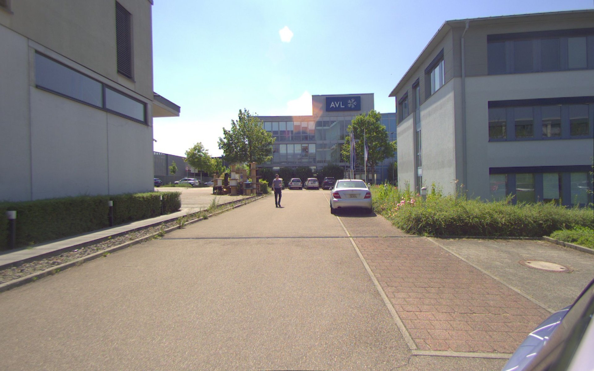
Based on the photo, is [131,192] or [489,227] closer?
[489,227]

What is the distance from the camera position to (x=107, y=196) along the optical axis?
8.83 m

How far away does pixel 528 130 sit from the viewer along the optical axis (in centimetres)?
1529

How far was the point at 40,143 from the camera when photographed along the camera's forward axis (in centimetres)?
807

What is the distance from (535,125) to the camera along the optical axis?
15.2m

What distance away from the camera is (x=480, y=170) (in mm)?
15259

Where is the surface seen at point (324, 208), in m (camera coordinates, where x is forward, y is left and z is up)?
(14.95, -1.55, -1.25)

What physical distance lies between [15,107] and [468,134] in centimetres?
1738

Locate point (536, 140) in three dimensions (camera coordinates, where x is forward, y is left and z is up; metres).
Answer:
(14.94, -11.83, 1.92)

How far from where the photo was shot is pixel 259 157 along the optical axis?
40.3 m

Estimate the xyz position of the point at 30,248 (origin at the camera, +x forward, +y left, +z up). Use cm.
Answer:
(593, 506, -124)

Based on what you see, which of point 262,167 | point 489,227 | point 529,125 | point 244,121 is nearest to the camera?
point 489,227

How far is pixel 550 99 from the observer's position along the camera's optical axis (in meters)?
14.9

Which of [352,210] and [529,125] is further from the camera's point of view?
[529,125]

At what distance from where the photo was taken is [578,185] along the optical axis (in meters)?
15.0

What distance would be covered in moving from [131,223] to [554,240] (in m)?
11.1

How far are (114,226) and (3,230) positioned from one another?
3005mm

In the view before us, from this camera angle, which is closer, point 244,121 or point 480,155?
point 480,155

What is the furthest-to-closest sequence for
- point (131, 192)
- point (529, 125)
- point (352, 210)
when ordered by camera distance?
point (529, 125) > point (352, 210) > point (131, 192)

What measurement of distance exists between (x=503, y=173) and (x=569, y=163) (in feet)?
9.44

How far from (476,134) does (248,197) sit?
14925 mm

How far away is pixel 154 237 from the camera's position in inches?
329

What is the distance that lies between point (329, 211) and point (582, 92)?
13344 mm
